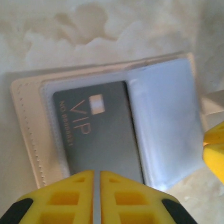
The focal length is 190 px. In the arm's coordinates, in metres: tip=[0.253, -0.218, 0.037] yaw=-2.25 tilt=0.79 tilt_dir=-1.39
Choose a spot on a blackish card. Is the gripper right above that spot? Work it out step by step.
Blackish card: at (103, 139)
Spot straight below the gripper: (80, 173)
Error right in the picture ≈ 0.014 m
Error up in the picture ≈ 0.019 m
Picture right, in the arm's axes = (cos(yaw), sin(yaw)) = (cos(-2.25), sin(-2.25)) = (-0.628, -0.778)
Picture up, in the arm's axes = (-sin(yaw), cos(yaw)) = (0.778, -0.628)
Move = error right × picture right + error up × picture up = 0.014 × (-0.628, -0.778) + 0.019 × (0.778, -0.628) = (0.006, -0.023) m
Target = tip + move = (0.253, -0.218) + (0.006, -0.023) = (0.259, -0.241) m
Length of the move = √(0.006² + (-0.023)²) = 0.024 m
Lined up (within 0.02 m)? 0.024 ≥ 0.02, so no
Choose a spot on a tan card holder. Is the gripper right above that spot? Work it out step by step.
Tan card holder: at (25, 120)
Spot straight below the gripper: (80, 173)
Error right in the picture ≈ -0.031 m
Error up in the picture ≈ 0.030 m
Picture right, in the arm's axes = (cos(yaw), sin(yaw)) = (cos(-2.25), sin(-2.25)) = (-0.628, -0.778)
Picture up, in the arm's axes = (-sin(yaw), cos(yaw)) = (0.778, -0.628)
Move = error right × picture right + error up × picture up = -0.031 × (-0.628, -0.778) + 0.030 × (0.778, -0.628) = (0.043, 0.005) m
Target = tip + move = (0.253, -0.218) + (0.043, 0.005) = (0.296, -0.213) m
Length of the move = √(0.043² + 0.005²) = 0.043 m
Lined up (within 0.02 m)? 0.043 ≥ 0.02, so no
